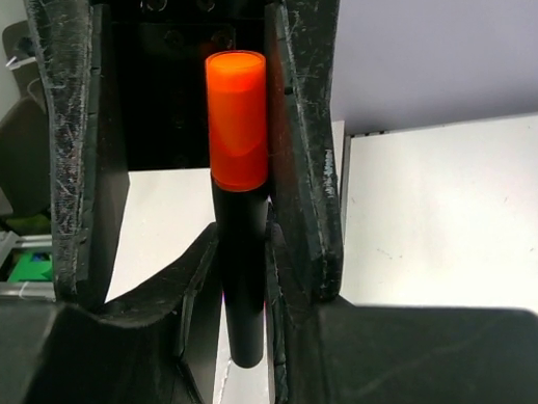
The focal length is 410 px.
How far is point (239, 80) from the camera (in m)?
0.098
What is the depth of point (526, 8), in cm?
61.7
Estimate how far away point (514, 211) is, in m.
0.606
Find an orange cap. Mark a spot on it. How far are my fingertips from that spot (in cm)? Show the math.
Where the fingertips would meet: at (244, 232), depth ≈ 14.9 cm
Orange cap: at (234, 73), depth ≈ 9.7 cm
Forward = object depth - fingertip depth = 9.7 - 14.9 = -5.2 cm
Right of the fingertips ≈ 0.0 cm
Down from the fingertips ≈ -4.5 cm
Straight-line distance = sqrt(forward^2 + right^2 + down^2) = sqrt((-5.2)^2 + 0.0^2 + (-4.5)^2) = 6.9 cm
